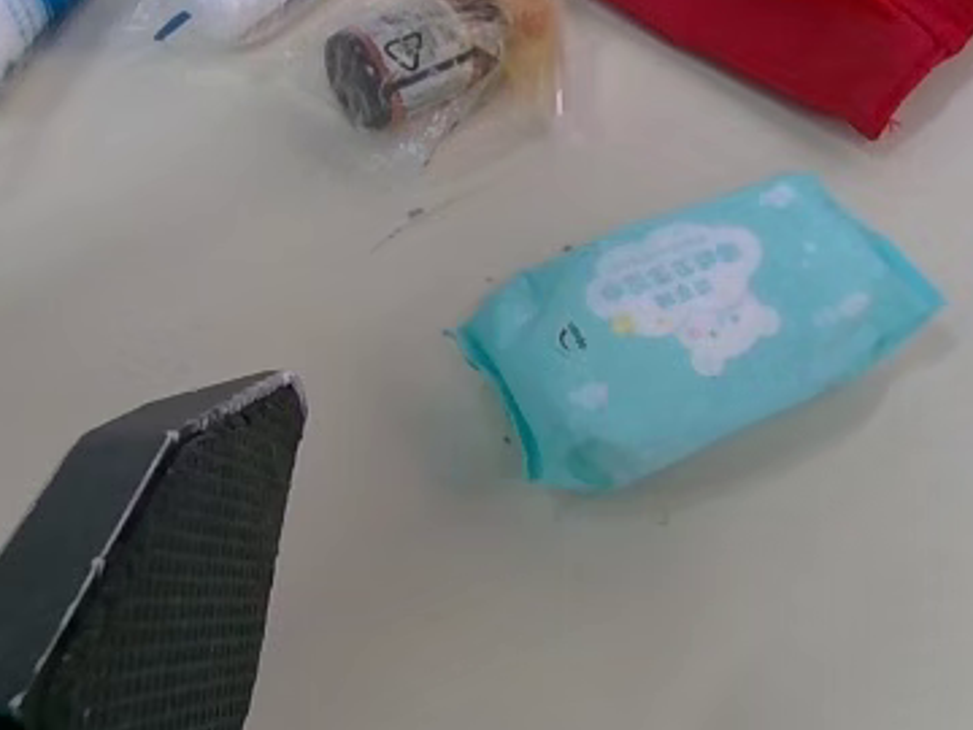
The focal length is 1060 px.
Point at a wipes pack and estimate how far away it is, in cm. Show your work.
Pixel: (698, 323)
Endpoints: (651, 219), (748, 424)
Apparent size = sqrt((748 - 651)**2 + (424 - 219)**2) = 227 px
Actual size ~ 4.9 cm
Distance = focal length * actual size / apparent size = 1060 * 4.9 / 227 = 22.9 cm
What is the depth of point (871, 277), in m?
0.23
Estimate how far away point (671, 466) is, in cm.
21.2
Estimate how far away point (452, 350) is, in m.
0.23
